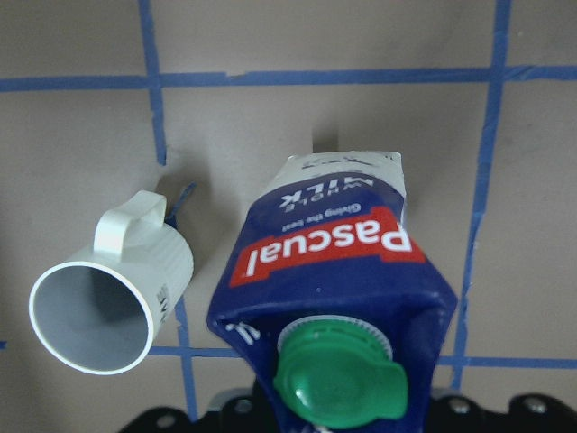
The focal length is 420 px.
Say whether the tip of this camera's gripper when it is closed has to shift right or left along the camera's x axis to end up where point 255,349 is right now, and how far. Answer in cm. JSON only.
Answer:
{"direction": "left", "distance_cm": 2.2}

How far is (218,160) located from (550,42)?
24.8 centimetres

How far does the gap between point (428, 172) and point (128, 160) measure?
0.235 meters

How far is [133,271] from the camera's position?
270 mm

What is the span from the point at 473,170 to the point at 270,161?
154 mm

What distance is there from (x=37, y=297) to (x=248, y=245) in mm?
201

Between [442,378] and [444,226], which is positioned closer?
[444,226]

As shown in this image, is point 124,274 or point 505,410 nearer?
point 124,274

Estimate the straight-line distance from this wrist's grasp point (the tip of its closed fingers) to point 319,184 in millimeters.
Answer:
71

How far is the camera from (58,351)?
0.282 metres

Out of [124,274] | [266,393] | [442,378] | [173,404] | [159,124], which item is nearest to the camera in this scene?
[266,393]

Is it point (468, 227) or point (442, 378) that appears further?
point (442, 378)

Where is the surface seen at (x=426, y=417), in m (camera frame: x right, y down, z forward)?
(0.035, 0.052, 0.108)

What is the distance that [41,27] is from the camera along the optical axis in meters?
0.306

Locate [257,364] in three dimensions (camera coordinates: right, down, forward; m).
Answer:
(-0.009, 0.042, 0.118)

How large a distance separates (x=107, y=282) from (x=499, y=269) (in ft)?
1.045

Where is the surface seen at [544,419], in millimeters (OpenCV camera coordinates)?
(61, 49, 100)

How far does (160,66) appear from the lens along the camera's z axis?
1.012ft

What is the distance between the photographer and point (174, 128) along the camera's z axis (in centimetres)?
32.3

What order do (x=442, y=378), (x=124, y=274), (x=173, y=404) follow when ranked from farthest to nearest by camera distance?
1. (x=173, y=404)
2. (x=442, y=378)
3. (x=124, y=274)

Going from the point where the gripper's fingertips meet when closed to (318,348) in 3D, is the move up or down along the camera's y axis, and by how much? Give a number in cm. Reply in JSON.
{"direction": "up", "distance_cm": 2.3}

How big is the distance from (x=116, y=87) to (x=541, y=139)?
0.316 metres

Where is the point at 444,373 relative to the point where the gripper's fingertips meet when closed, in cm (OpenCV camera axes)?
(12.6, 8.2, 21.4)

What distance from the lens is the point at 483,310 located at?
1.155 ft

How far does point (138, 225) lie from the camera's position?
0.288 meters

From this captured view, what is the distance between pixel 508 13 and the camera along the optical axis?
11.01 inches

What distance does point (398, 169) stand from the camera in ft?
0.787
